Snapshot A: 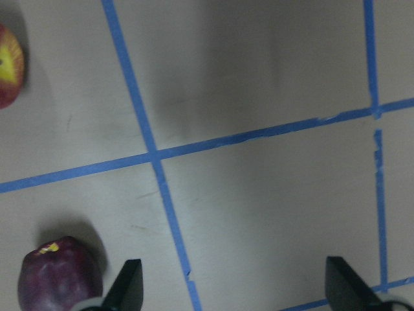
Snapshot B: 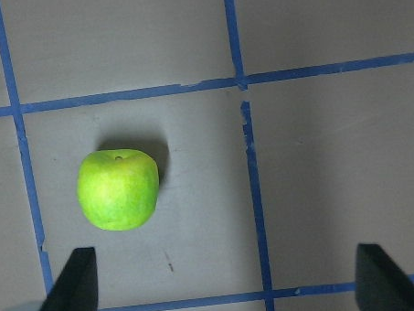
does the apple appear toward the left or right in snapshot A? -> left
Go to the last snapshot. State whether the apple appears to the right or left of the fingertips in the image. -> left
